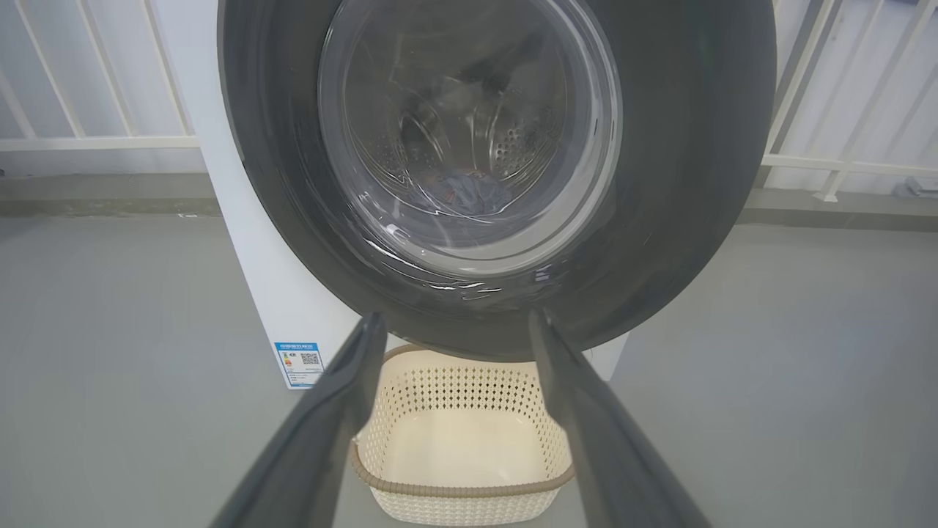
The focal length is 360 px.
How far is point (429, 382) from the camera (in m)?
0.581
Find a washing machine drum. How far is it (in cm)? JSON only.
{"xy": [503, 147], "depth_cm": 45.2}
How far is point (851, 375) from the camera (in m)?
0.690
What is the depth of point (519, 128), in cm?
43.6
